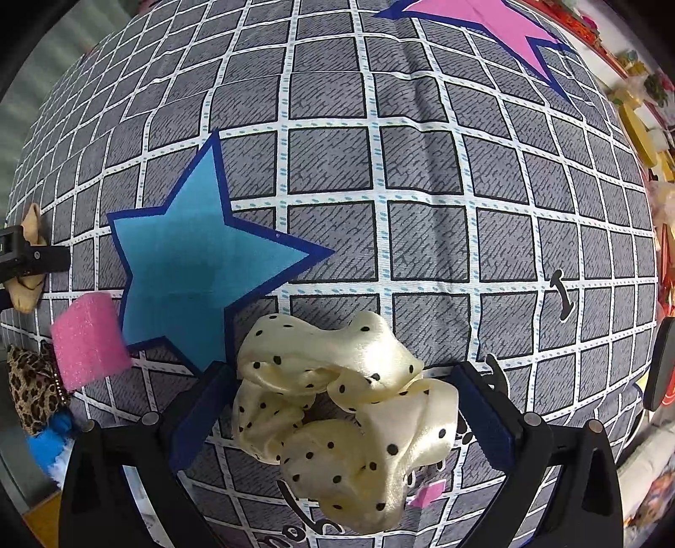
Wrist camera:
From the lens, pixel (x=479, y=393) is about 81 mm away.
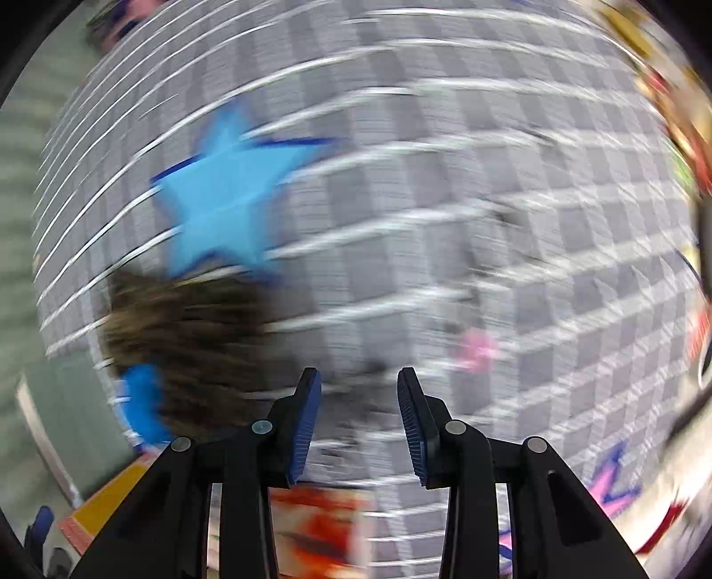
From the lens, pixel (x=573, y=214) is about 93 mm away.
